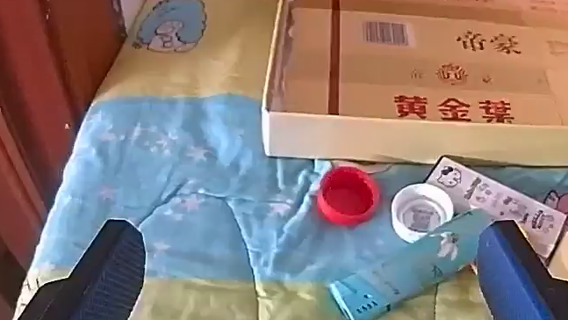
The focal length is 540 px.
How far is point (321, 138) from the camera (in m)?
0.285
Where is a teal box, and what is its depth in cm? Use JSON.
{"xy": [405, 279], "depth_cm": 22.7}
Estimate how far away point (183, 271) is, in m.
0.238
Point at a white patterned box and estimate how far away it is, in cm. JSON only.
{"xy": [501, 200], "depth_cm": 26.4}
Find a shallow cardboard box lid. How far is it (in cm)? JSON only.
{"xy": [488, 142], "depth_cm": 28.1}
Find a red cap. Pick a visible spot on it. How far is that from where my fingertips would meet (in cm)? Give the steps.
Where the fingertips would meet: at (313, 224), depth ≈ 13.1 cm
Red cap: at (348, 195), depth ≈ 27.6 cm
Ahead = object depth - fingertip depth = 27.6 - 13.1 = 14.5 cm
Right of the fingertips ≈ 1.7 cm
Down from the fingertips ≈ 2.3 cm
Distance = sqrt(ahead^2 + right^2 + down^2) = sqrt(14.5^2 + 1.7^2 + 2.3^2) = 14.8 cm
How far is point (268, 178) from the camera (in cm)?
28.5
